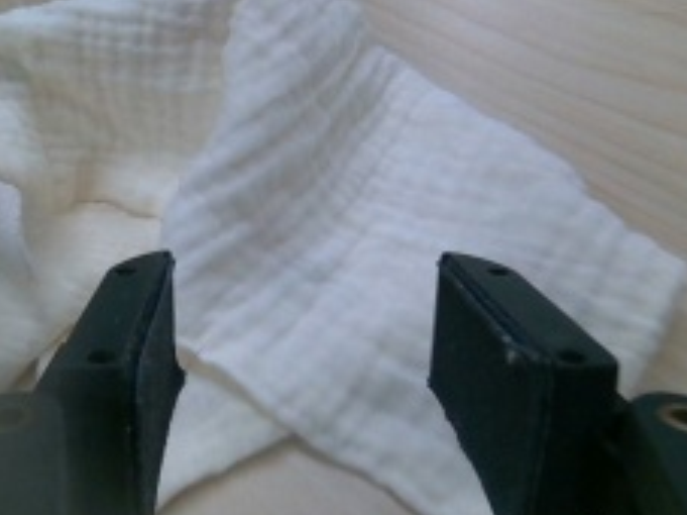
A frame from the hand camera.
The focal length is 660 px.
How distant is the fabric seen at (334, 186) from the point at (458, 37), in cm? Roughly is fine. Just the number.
9
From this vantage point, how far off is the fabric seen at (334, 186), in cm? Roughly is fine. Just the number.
21
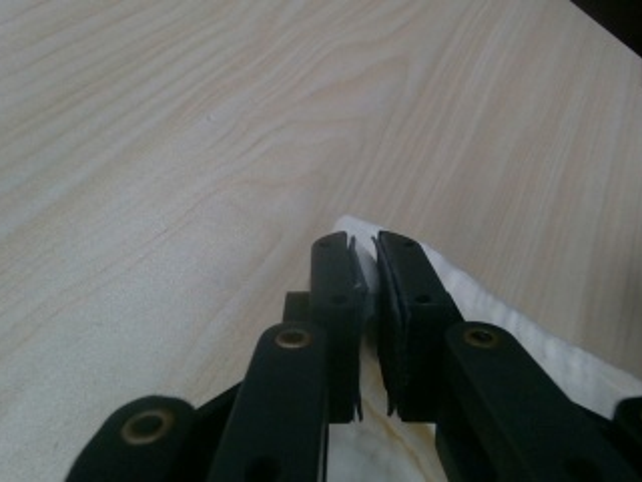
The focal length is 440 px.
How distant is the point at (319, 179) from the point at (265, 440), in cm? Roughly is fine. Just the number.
13
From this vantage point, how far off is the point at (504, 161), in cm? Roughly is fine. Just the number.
22
